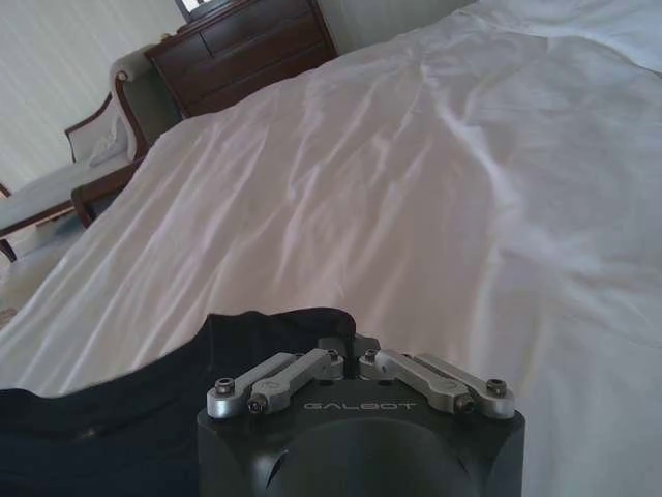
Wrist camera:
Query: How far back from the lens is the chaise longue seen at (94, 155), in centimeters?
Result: 277.9 cm
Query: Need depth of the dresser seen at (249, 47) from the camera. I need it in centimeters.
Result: 255.2 cm
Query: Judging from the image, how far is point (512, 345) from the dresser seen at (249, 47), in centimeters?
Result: 270.2 cm
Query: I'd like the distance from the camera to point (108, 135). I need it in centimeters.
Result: 280.9 cm
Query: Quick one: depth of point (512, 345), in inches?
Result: 12.2 in
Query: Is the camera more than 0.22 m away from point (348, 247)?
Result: Yes
